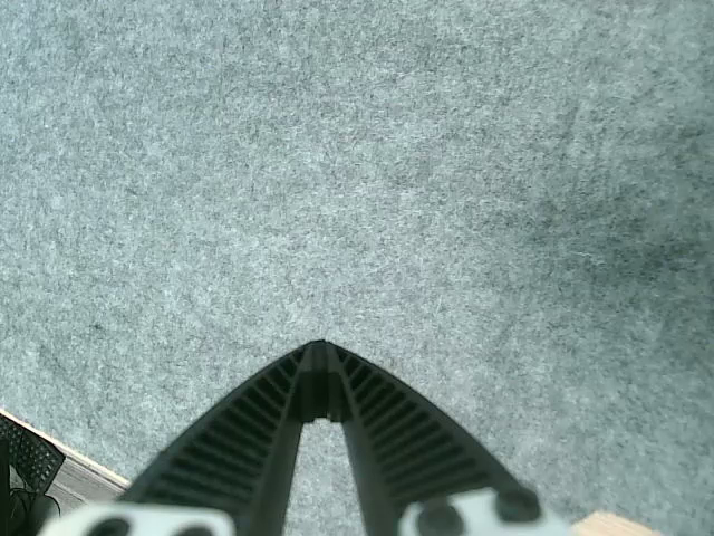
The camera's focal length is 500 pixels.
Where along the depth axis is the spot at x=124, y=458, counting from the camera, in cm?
28.8 cm.

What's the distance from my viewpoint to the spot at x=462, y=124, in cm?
Close to 22.2 cm.

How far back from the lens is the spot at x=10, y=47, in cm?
It's roughly 31.8 cm from the lens.

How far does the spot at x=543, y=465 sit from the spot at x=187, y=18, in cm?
It's about 28.0 cm.

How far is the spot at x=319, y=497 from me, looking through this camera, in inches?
Estimated at 9.8 in.

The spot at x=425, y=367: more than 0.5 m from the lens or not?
no

